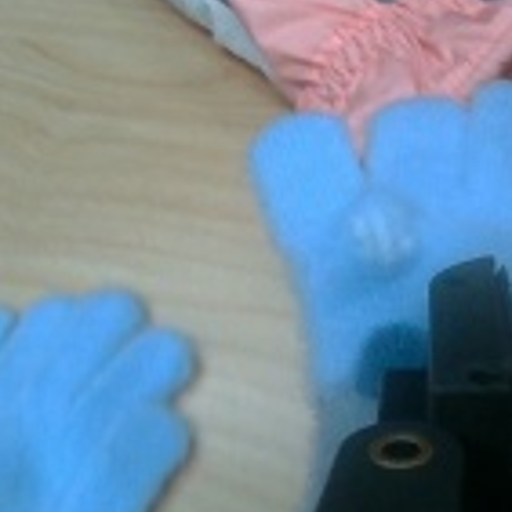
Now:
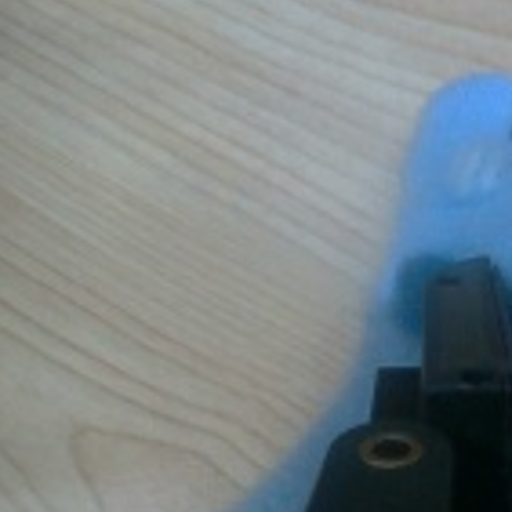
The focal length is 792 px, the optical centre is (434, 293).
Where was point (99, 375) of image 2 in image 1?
out of view
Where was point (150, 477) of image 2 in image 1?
out of view
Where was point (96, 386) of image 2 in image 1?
out of view
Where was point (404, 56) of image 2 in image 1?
out of view
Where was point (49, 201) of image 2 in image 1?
out of view
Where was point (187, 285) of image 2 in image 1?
out of view
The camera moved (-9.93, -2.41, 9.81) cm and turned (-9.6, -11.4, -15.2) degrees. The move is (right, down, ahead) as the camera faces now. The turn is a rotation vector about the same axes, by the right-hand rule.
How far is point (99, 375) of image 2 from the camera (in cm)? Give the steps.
In image 1: out of view, so can't triangulate
Depth by eye ≈ 14.3 cm
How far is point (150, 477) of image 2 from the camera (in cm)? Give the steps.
In image 1: out of view, so can't triangulate
Depth by eye ≈ 13.4 cm
